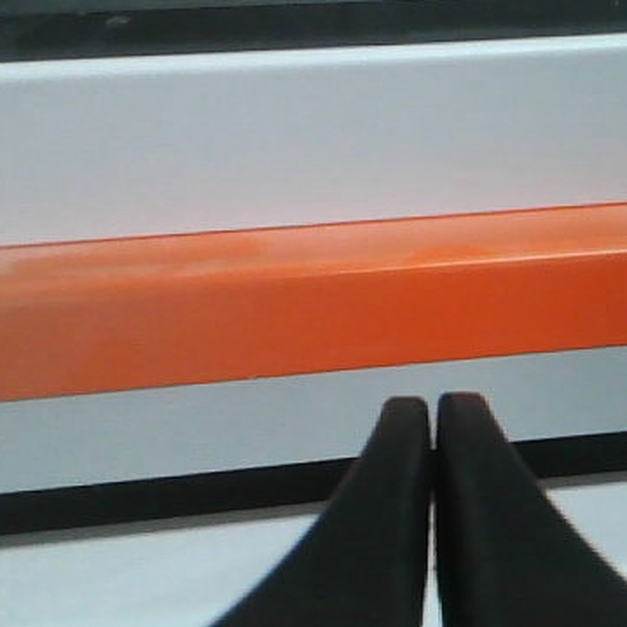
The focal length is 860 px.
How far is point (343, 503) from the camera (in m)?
0.087
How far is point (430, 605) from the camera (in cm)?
10.2
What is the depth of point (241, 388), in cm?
19.2
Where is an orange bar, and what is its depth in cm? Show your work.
Location: (454, 296)
Edges: (446, 218), (457, 359)
Size in the image = sqrt((457 - 446)^2 + (359 - 218)^2) = 141 px
Actual size ≈ 3.0 cm
Distance = focal length * actual size / size in the image = 860 * 3.0 / 141 = 18.3 cm
